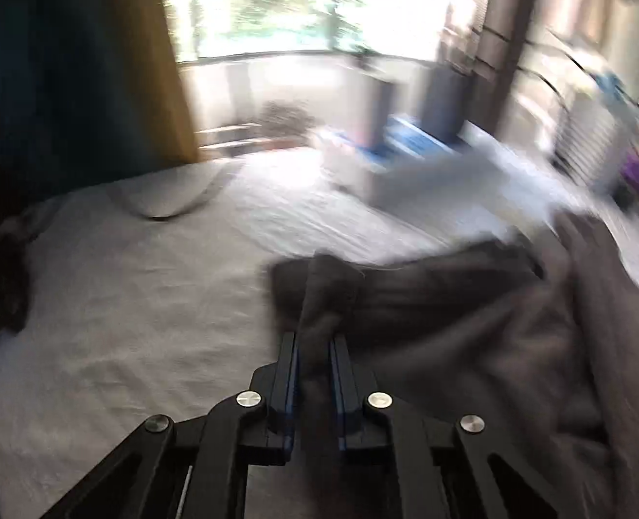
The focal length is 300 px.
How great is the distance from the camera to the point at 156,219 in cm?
18.5

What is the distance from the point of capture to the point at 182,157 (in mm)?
223

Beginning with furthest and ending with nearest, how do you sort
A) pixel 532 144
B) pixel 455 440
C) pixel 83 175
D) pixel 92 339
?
pixel 532 144
pixel 83 175
pixel 92 339
pixel 455 440

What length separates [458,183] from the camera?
247mm

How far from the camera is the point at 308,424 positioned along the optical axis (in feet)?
0.34

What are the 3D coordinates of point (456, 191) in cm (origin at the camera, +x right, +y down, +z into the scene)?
(12.0, -6.0, 23.7)

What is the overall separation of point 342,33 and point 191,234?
6.029 ft

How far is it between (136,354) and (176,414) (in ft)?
0.12

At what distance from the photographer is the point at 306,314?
0.429 ft

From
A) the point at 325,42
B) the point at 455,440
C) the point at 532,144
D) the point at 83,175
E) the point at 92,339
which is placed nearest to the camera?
the point at 455,440

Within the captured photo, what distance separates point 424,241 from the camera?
19.3 cm

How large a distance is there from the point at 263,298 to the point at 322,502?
0.341ft

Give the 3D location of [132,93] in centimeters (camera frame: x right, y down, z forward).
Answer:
(-12.8, -11.7, 15.3)

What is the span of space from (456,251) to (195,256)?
0.16 m

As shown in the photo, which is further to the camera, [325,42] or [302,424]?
[325,42]

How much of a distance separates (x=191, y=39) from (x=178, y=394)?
1.74m

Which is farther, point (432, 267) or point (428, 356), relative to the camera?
point (432, 267)

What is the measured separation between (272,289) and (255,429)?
0.09m

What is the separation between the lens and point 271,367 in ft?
0.31

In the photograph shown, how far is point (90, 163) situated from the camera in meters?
0.19

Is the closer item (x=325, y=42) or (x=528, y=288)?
(x=528, y=288)

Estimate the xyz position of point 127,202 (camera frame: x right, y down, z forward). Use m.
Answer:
(-0.147, -0.045, 0.193)

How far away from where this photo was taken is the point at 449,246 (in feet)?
0.63
